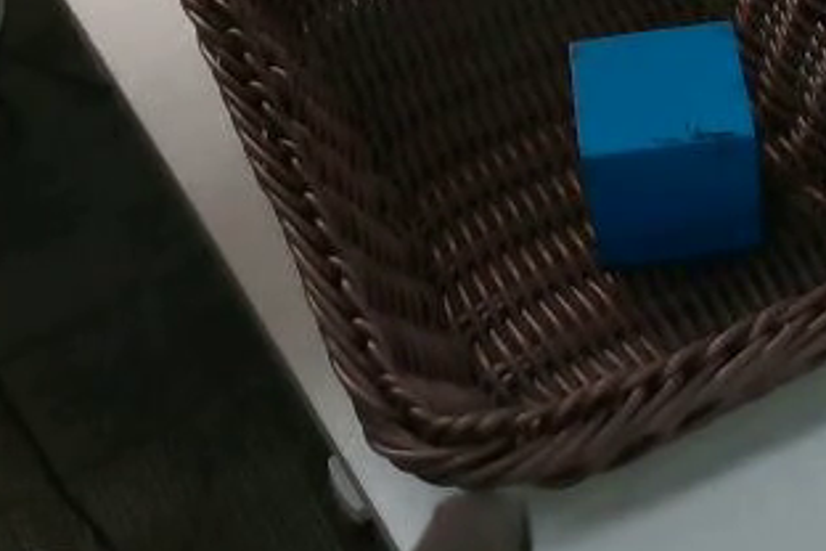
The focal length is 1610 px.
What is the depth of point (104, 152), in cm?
165.9
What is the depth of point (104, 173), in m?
1.639
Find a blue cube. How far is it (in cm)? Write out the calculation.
Position in the image: (665, 141)
Edge pixels: (652, 29), (683, 260)
Span in the image = sqrt((683 - 652)**2 + (260 - 29)**2) = 233 px
Actual span ~ 6.9 cm
Depth = focal length * actual span / span in the image = 1610 * 6.9 / 233 = 47.7 cm
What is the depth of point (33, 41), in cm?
178.1
